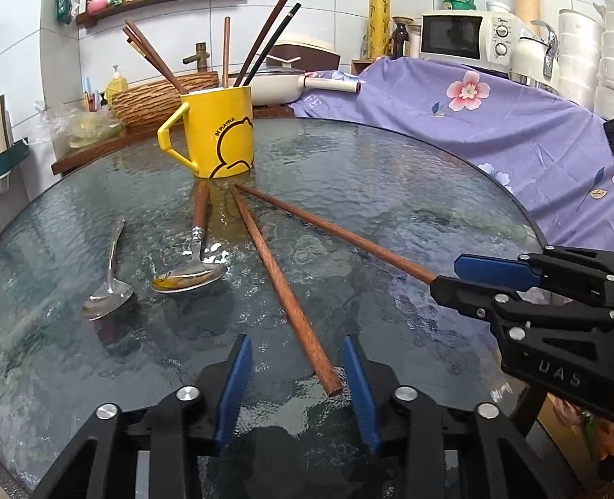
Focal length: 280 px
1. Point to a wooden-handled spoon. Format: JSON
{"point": [194, 257]}
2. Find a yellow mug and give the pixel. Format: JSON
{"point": [219, 135]}
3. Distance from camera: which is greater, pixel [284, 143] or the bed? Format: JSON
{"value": null}
